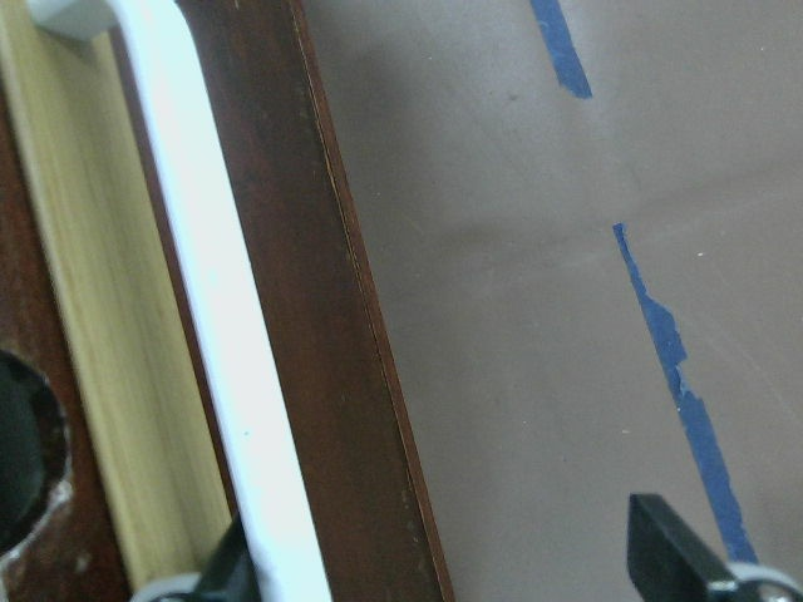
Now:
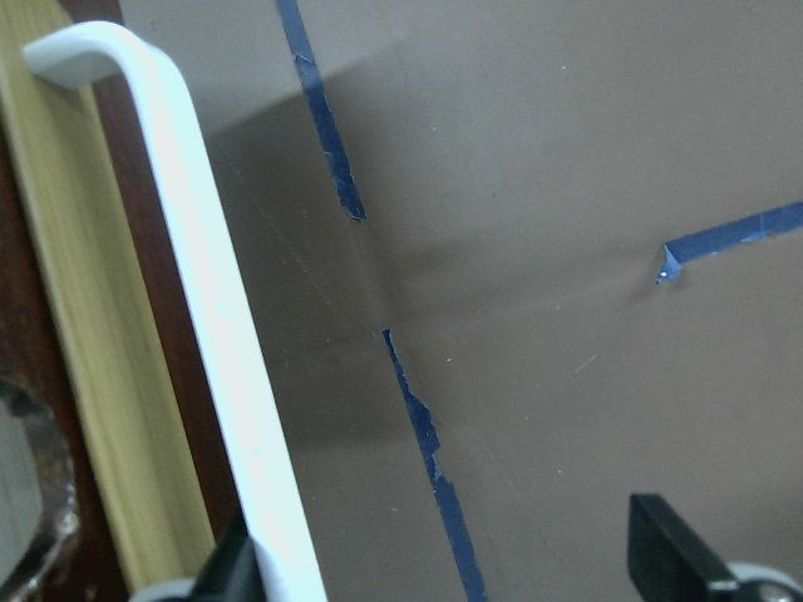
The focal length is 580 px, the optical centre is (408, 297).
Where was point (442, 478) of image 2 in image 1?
[689, 393]
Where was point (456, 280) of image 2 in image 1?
[710, 158]
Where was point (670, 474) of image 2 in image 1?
out of view
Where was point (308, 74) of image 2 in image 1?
out of view
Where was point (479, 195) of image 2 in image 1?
[743, 52]
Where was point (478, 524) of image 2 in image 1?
[735, 446]
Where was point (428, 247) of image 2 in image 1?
[673, 122]
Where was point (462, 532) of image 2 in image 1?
[714, 455]
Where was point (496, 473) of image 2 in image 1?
[760, 385]
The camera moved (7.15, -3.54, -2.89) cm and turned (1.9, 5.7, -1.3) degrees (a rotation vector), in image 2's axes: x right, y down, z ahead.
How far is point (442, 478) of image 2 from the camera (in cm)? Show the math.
Same point in image 1: (689, 393)
Lens distortion: small
With the camera's turn undone = (689, 393) rotated by (-1.9, -5.7, 1.3) degrees = (620, 414)
Shift in x = 620 − 442 = 178 px
Pixels from centre = 620 − 408 = 212 px
Depth = (focal length × move right − pixels from centre × move ahead) ÷ shift = (580 × 7.15 − 212 × (-2.89)) ÷ 178 = (4147 − (-612.68)) ÷ 178 = 4759.68 ÷ 178 = 26.7 cm
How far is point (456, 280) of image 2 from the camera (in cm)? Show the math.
Same point in image 1: (710, 158)
Lens distortion: small
With the camera's turn undone = (710, 158) rotated by (-1.9, -5.7, 1.3) degrees = (641, 190)
Shift in x = 641 − 456 = 185 px
Pixels from centre = 641 − 408 = 233 px
Depth = (focal length × move right − pixels from centre × move ahead) ÷ shift = (580 × 7.15 − 233 × (-2.89)) ÷ 185 = (4147 − (-673.37)) ÷ 185 = 4820.37 ÷ 185 = 26.1 cm
